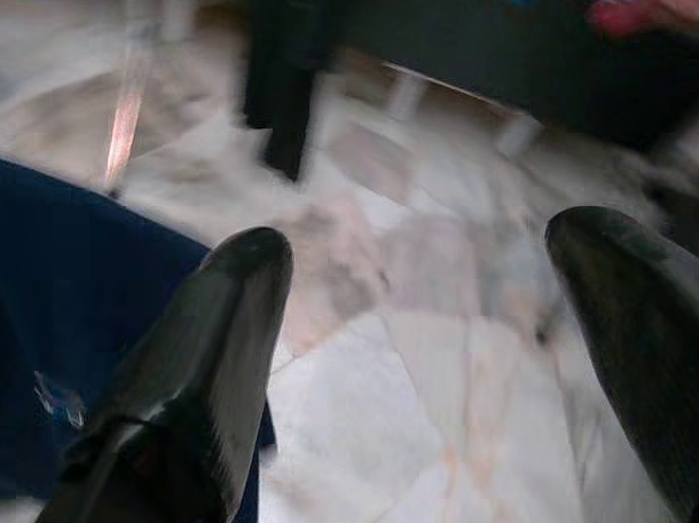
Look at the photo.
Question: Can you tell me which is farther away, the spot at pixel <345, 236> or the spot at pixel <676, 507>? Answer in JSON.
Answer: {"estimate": "spot at pixel <345, 236>"}

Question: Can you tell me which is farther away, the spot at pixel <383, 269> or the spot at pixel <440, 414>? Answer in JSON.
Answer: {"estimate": "spot at pixel <383, 269>"}

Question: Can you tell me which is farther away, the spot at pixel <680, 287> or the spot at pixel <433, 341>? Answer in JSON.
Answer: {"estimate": "spot at pixel <433, 341>"}

